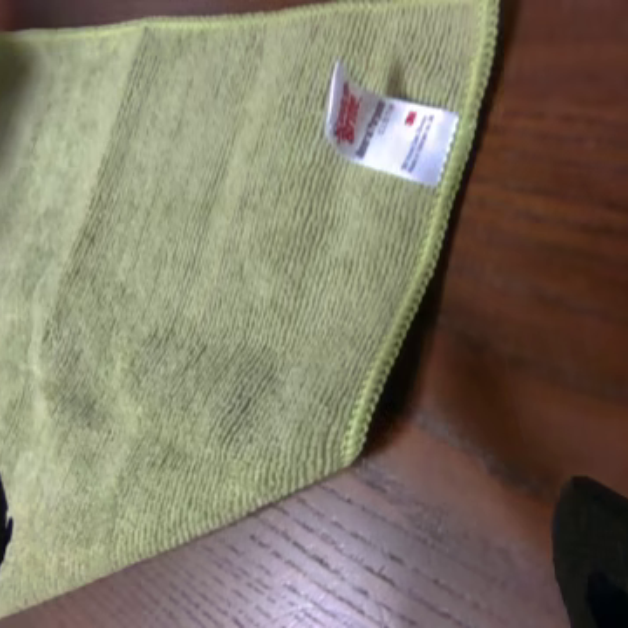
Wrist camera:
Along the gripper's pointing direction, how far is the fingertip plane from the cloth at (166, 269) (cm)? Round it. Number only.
12
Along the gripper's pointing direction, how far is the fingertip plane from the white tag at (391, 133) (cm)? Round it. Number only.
9
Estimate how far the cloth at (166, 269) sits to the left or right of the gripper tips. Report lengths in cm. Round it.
left: 4
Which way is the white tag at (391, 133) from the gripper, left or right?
right
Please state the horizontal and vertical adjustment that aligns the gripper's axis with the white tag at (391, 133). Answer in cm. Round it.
right: 3 / up: 5
